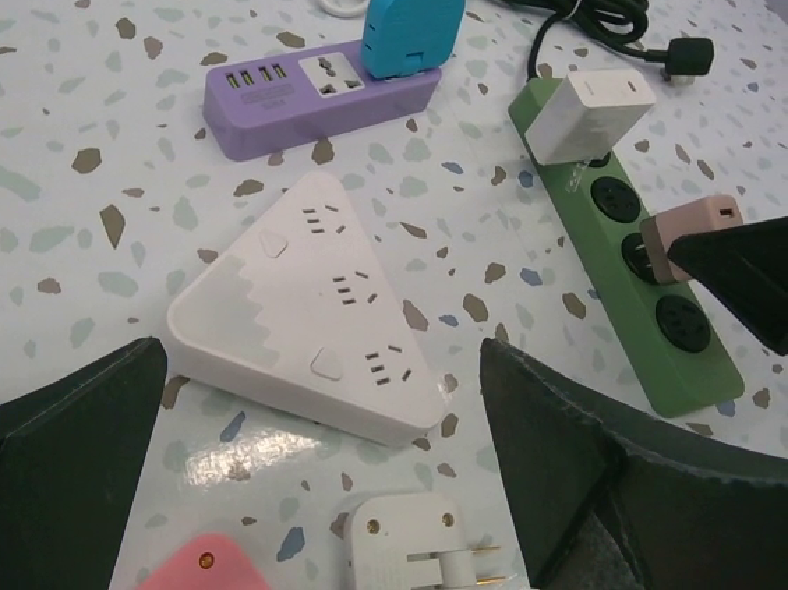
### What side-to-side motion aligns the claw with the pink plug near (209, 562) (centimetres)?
4.9 centimetres to the left, roughly.

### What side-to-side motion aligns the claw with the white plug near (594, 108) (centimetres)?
15.1 centimetres to the right, roughly.

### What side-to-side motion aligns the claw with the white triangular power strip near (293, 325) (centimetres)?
1.7 centimetres to the left, roughly.

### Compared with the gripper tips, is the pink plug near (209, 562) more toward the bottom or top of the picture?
The pink plug near (209, 562) is nearer the bottom of the picture than the gripper tips.

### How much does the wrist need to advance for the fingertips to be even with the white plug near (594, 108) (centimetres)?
19.2 centimetres.

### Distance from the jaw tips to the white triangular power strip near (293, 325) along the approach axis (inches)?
2.4 inches forward.

